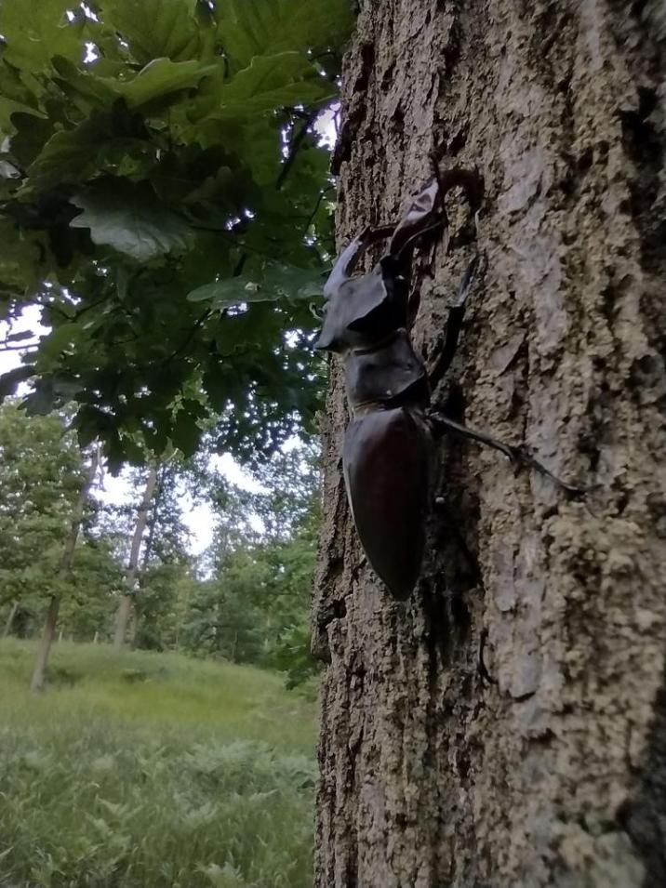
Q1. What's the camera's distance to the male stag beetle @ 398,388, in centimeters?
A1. 15.0

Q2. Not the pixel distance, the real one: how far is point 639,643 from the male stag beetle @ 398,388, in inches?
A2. 2.1

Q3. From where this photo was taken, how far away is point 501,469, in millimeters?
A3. 134

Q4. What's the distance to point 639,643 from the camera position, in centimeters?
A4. 11.2

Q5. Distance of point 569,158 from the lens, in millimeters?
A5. 138

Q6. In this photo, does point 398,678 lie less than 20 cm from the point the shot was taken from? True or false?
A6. true

